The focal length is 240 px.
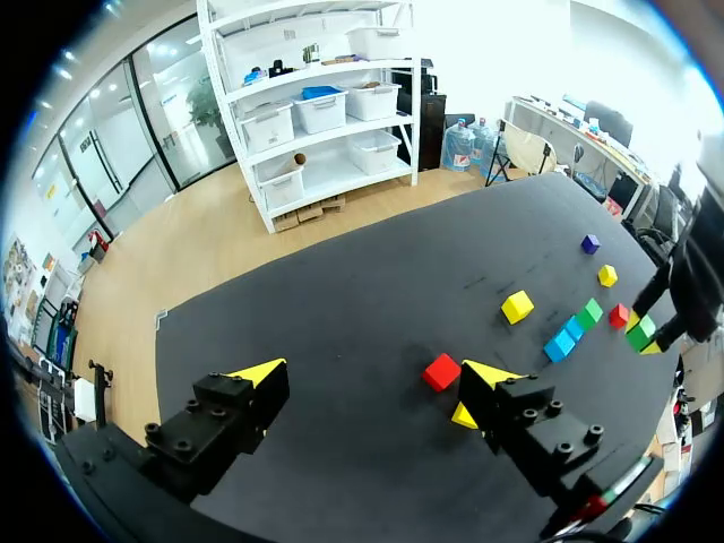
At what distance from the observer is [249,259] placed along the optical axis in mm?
1406

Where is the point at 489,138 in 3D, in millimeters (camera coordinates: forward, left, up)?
(1586, -978, 1159)

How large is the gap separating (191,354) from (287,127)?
1.238 meters

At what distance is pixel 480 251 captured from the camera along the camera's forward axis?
36.7cm

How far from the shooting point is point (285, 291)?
1.115 ft

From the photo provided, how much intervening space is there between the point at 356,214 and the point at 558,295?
141.6cm

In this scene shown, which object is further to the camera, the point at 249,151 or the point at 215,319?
the point at 249,151

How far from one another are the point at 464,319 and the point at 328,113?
1.309m

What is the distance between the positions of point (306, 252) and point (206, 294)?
0.198 metres

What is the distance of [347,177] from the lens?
5.155 ft

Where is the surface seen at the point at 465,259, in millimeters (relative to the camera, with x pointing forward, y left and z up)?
(359, -147, 27)

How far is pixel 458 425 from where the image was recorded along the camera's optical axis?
218 millimetres

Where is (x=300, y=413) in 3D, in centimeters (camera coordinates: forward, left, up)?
(23.6, 8.5, -16.0)

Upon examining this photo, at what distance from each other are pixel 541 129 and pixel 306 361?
349.5 cm

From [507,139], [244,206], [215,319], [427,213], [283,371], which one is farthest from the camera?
[244,206]

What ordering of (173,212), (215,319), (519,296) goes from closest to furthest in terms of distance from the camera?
(519,296) < (215,319) < (173,212)

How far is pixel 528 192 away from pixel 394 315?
1.554ft

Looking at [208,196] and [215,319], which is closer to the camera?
[215,319]

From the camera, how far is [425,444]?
21.0 centimetres

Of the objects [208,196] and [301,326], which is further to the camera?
[208,196]

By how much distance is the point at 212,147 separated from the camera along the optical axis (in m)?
2.195

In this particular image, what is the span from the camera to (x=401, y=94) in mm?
1340

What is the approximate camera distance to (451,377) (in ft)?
0.750
